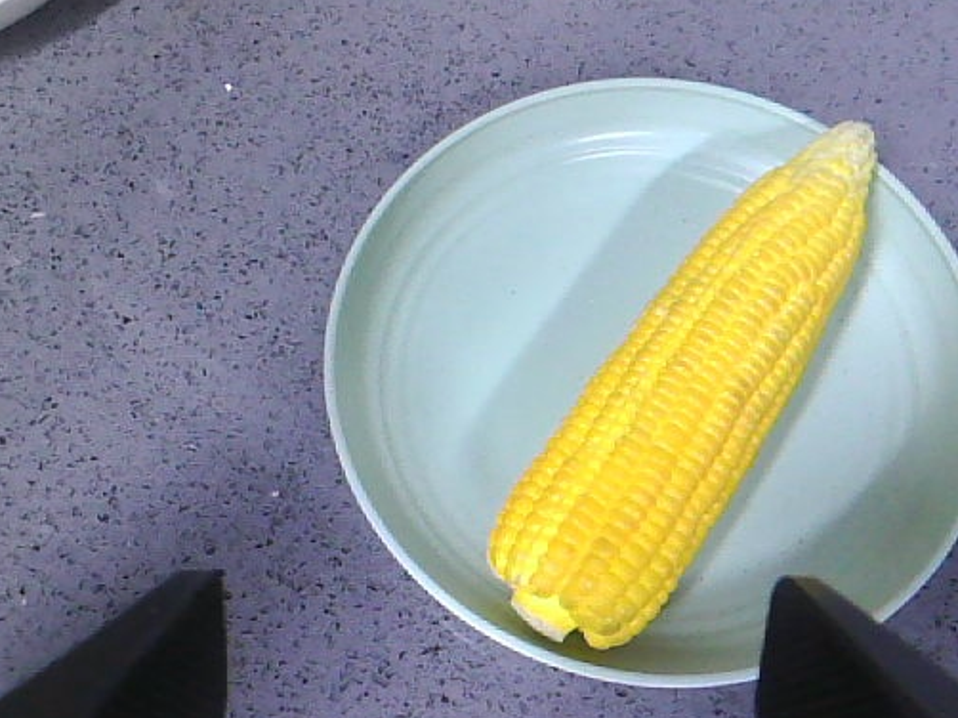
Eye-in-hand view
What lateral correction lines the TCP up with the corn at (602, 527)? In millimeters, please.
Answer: Right 26 mm.
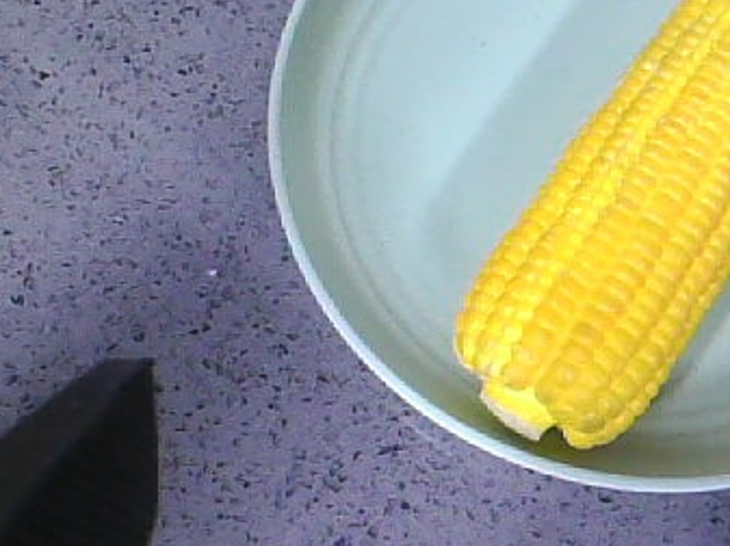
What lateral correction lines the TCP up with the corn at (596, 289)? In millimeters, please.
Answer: Right 29 mm.
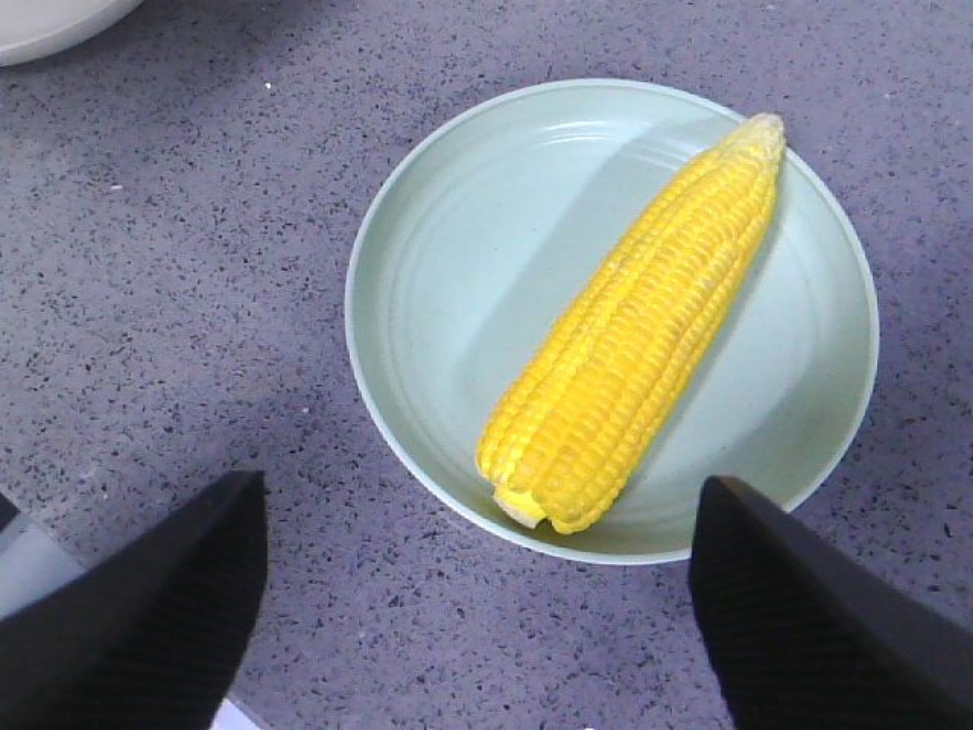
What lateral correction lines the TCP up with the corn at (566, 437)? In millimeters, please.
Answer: Right 26 mm.
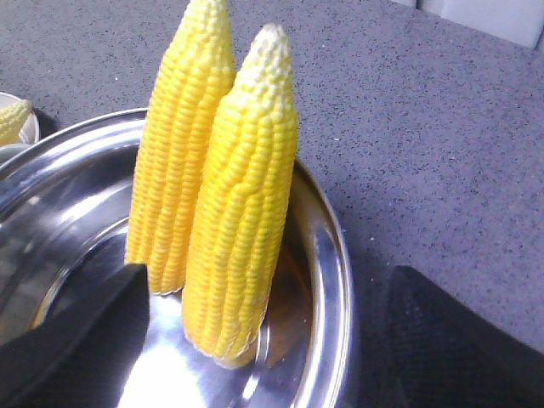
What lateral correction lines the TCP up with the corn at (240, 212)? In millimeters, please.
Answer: Left 14 mm.
